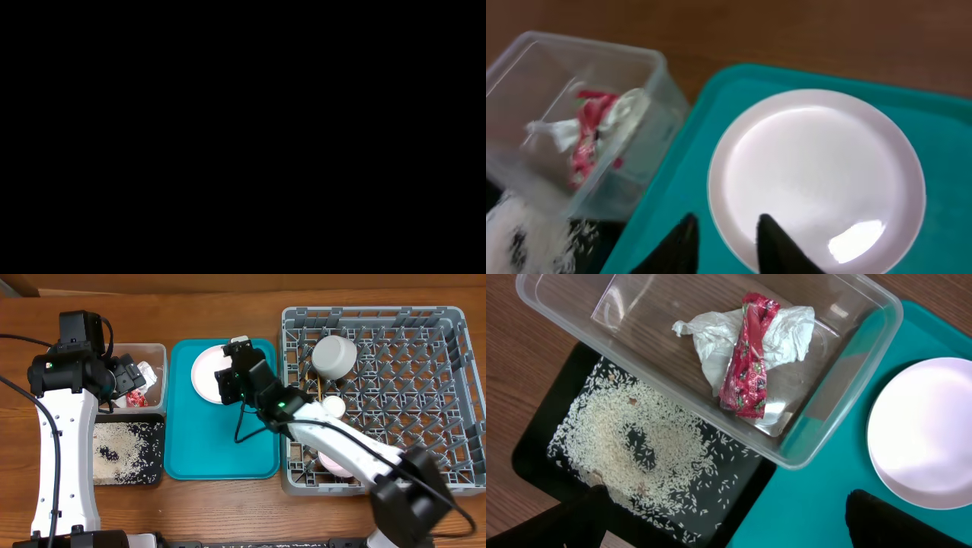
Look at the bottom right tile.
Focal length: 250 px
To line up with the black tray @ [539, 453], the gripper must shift left.
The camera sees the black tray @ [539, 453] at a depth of 312 millimetres.
